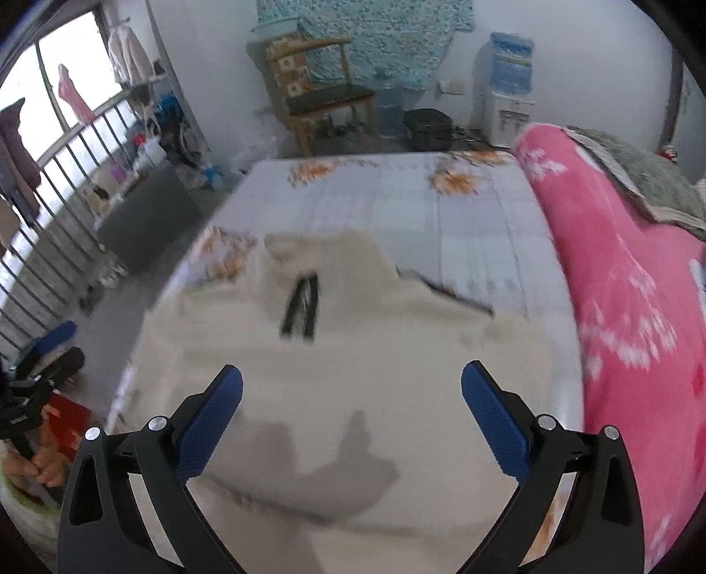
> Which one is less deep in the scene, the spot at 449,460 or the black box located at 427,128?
spot at 449,460
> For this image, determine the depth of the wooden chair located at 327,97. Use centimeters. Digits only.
106.2
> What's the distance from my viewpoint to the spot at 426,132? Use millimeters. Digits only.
1231
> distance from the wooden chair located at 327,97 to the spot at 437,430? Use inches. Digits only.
54.0
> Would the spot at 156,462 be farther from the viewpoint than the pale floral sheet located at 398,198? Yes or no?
no
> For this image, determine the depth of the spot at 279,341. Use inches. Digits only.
10.6
